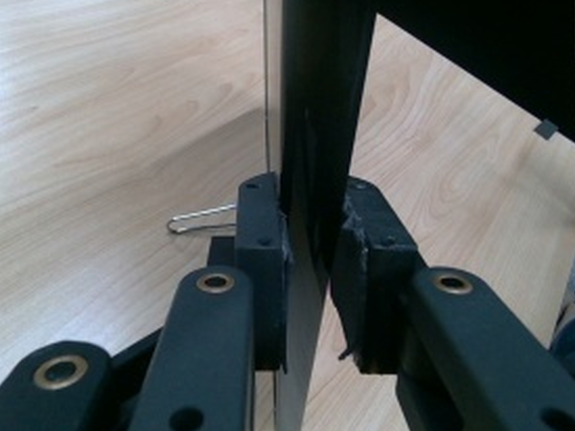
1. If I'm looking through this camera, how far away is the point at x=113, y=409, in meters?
About 0.061 m.
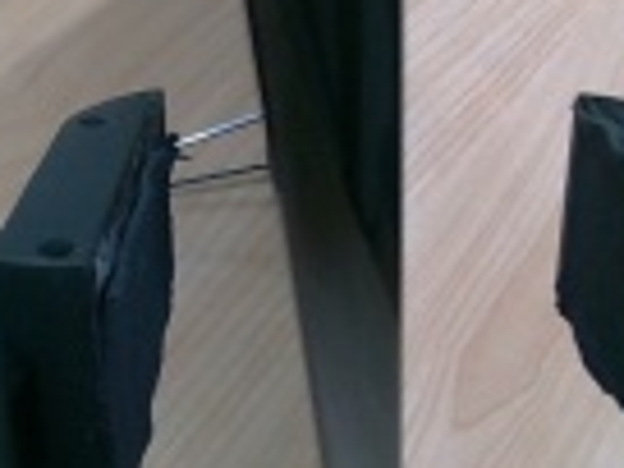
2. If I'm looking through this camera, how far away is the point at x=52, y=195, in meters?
About 0.086 m.
